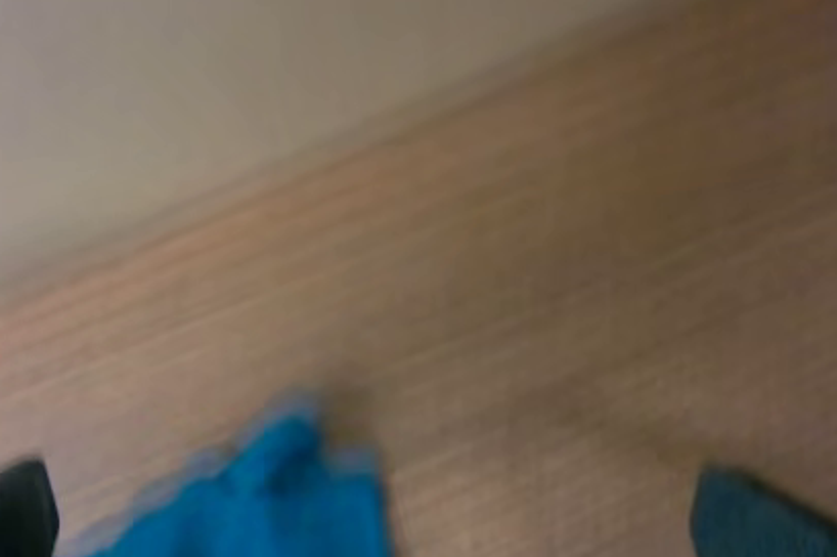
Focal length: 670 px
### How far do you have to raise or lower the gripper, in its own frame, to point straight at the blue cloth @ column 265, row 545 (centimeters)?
The gripper should go 8.5 centimeters down.

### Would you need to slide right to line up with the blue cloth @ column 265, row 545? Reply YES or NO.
NO

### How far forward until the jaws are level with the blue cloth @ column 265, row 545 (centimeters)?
6.5 centimeters along the approach axis.

